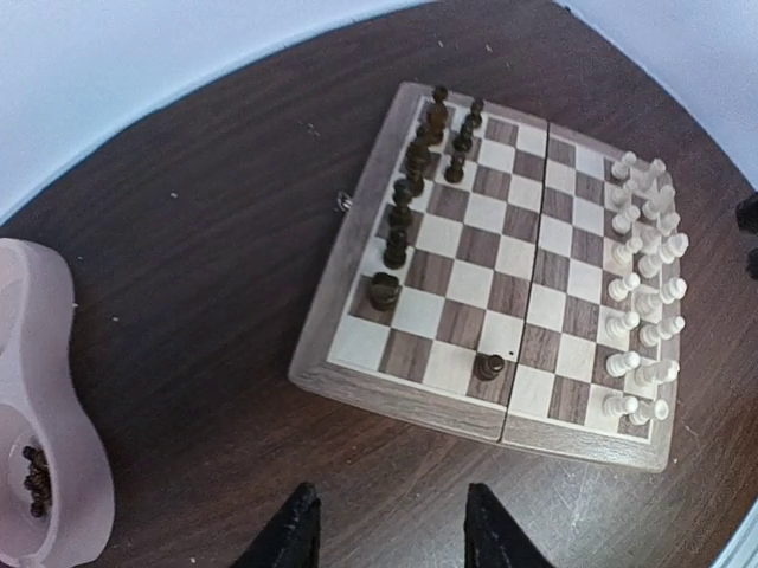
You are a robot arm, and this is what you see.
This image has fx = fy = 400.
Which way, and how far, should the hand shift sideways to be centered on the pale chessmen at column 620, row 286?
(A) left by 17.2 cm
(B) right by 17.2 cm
B

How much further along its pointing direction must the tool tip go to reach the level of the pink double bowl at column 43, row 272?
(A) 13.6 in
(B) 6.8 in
B

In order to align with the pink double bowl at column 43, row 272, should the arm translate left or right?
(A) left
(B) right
A

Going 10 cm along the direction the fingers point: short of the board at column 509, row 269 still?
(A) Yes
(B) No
A

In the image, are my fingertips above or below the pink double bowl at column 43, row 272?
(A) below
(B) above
A

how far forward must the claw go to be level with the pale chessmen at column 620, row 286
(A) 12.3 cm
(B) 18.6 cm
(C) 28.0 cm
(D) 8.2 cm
B

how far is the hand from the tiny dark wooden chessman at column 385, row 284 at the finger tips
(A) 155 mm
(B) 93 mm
A

